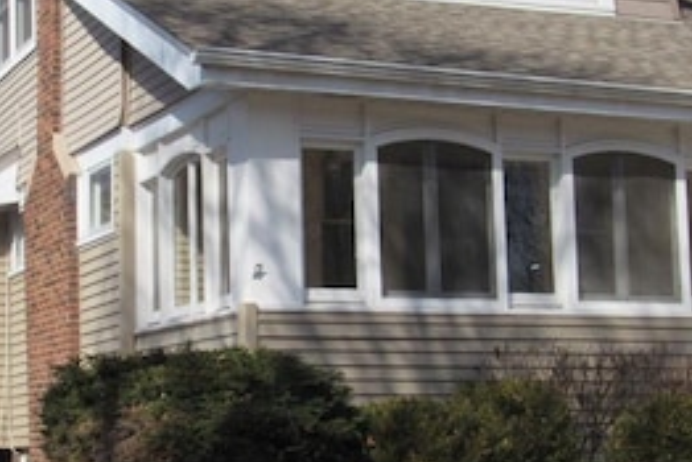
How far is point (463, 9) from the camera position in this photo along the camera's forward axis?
13.9 meters

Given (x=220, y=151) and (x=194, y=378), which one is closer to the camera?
(x=194, y=378)

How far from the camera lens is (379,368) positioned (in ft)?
38.4

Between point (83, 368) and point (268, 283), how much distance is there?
63.5 inches

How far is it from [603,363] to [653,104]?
203cm

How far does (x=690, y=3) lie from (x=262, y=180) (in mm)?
6336

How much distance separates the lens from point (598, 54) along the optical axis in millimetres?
13314

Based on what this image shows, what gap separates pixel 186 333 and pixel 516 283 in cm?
257

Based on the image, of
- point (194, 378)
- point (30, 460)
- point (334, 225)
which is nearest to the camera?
point (194, 378)

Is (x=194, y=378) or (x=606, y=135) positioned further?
(x=606, y=135)

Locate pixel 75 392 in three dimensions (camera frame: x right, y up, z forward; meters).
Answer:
(-1.88, -1.12, 11.12)

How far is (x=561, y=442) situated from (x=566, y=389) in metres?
1.03

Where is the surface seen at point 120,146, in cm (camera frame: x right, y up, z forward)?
(-190, 71, 1356)

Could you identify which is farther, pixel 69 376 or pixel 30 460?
pixel 30 460

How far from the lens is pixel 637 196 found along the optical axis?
13029 mm

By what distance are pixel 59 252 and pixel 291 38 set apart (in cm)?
421

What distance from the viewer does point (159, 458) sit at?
966cm

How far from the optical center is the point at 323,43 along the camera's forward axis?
38.7 ft

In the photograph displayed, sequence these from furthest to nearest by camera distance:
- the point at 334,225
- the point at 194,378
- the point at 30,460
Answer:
1. the point at 30,460
2. the point at 334,225
3. the point at 194,378

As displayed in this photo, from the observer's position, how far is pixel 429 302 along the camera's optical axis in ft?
39.4

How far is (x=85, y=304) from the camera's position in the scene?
14310 mm

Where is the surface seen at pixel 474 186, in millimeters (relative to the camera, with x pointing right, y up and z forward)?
(968, 339, 12386)

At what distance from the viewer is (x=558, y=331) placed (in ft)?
40.8
